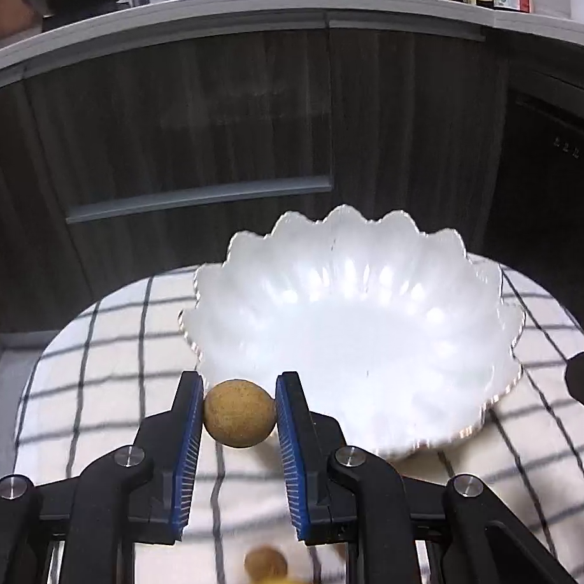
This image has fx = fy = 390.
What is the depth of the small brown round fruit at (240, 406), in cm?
11.9
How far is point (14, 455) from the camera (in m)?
0.281
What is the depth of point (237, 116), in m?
0.705
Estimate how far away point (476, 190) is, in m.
0.798
